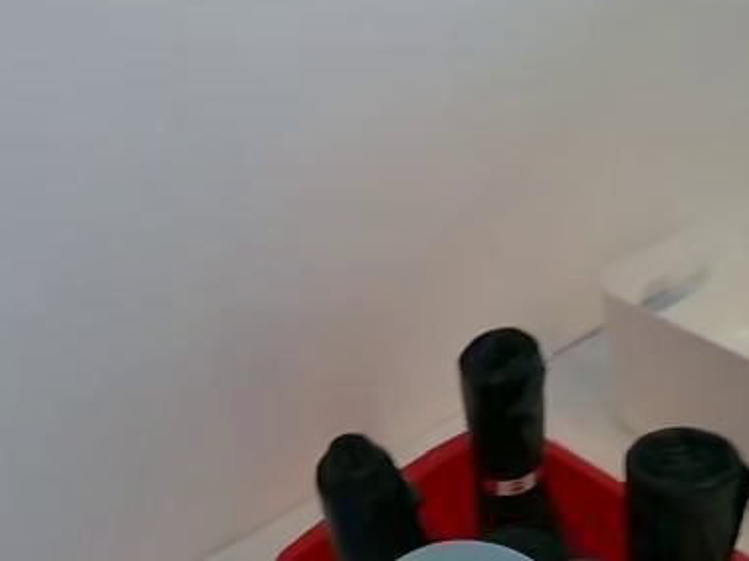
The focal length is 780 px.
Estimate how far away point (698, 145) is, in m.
0.69
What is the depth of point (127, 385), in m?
0.43
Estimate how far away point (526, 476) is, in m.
0.41
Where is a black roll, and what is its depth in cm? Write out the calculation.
Location: (692, 484)
Edge pixels: (628, 529), (731, 549)
Apparent size = √((731 - 628)² + (549 - 529)²) = 105 px
Physical size ≈ 4.2 cm
Depth = focal length × physical size / apparent size = 780 × 4.2 / 105 = 31.2 cm
